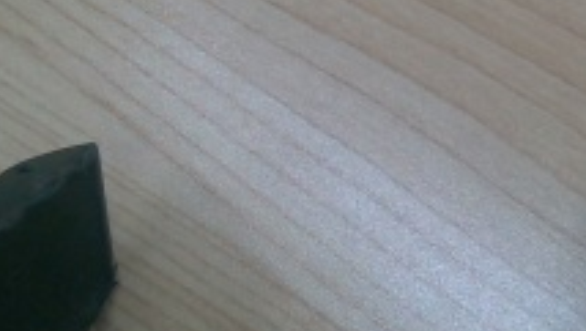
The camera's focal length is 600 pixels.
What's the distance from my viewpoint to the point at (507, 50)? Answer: approximately 11.0 cm
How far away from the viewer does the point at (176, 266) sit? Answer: approximately 10.0 cm
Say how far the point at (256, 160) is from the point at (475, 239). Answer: approximately 4.0 cm
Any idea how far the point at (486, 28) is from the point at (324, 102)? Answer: approximately 3.5 cm
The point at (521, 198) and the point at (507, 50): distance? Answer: approximately 3.0 cm
